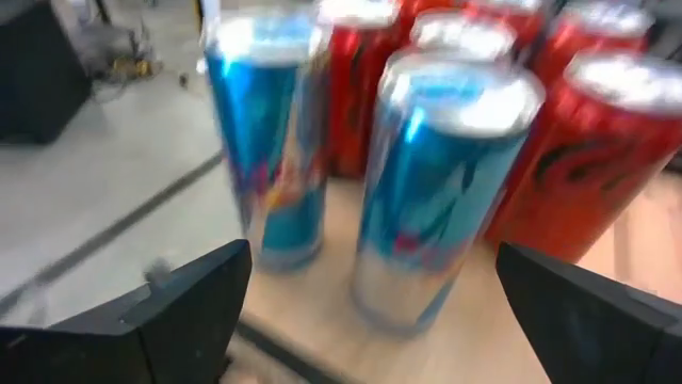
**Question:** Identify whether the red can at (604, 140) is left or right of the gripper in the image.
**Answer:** right

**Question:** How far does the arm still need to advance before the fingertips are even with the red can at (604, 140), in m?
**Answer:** 0.053

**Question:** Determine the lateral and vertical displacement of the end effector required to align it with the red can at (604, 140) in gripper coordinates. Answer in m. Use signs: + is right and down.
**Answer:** 0.104, -0.027

